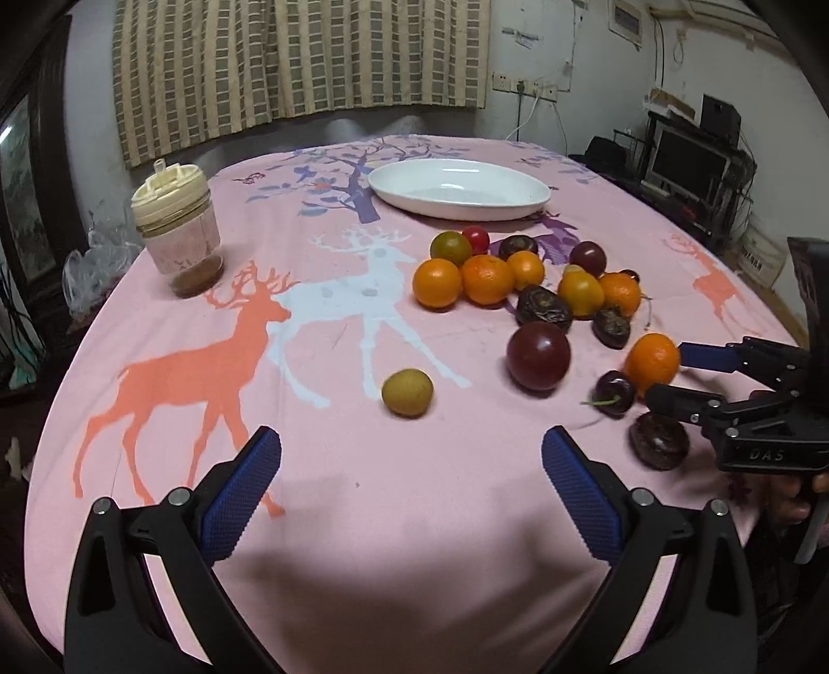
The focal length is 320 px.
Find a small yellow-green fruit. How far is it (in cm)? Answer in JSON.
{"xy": [407, 392], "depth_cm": 16.7}
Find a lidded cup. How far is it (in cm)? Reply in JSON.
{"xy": [177, 231], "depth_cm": 21.4}
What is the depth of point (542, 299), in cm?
22.4
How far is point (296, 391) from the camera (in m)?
0.19
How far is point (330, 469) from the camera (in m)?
0.15
